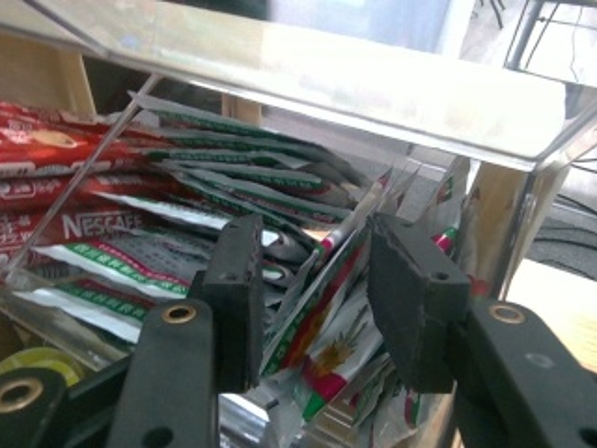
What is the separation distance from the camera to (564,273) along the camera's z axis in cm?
42.9

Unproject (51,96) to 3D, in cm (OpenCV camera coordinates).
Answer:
(-15.4, -8.0, 24.5)

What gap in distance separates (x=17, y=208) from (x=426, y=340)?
4.86 inches

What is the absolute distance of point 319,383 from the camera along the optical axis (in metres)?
0.103

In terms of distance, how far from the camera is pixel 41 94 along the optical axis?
0.240 meters

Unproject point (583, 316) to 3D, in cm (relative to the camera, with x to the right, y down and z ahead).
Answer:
(26.4, 8.6, 38.6)

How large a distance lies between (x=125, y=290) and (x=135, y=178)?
1.98 inches

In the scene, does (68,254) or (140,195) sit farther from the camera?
(140,195)

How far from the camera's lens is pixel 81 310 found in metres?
0.115

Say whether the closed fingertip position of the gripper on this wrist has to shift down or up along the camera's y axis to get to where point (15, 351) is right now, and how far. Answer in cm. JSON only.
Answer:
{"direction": "down", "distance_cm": 7.2}

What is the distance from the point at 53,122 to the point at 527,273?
17.17 inches

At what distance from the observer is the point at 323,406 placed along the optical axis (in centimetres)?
9.9

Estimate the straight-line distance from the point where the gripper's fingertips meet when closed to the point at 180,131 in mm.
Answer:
72

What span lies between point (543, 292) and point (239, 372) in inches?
16.58

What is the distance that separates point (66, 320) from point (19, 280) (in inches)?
1.11

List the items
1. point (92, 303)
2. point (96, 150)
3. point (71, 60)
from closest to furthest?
point (92, 303) → point (96, 150) → point (71, 60)

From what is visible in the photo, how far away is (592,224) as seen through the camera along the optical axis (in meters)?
1.590

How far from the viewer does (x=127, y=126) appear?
0.151 meters

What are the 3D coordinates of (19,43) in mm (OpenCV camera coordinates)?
(-155, -100, 218)

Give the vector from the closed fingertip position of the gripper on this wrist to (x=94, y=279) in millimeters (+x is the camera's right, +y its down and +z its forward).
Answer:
(-69, 11, 14)

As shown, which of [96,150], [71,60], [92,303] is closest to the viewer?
[92,303]

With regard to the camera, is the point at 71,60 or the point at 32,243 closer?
the point at 32,243

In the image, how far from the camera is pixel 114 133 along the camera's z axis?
147 millimetres

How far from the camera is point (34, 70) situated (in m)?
0.230

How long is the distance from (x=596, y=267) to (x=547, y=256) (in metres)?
0.153

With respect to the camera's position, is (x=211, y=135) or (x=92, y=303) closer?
(x=92, y=303)
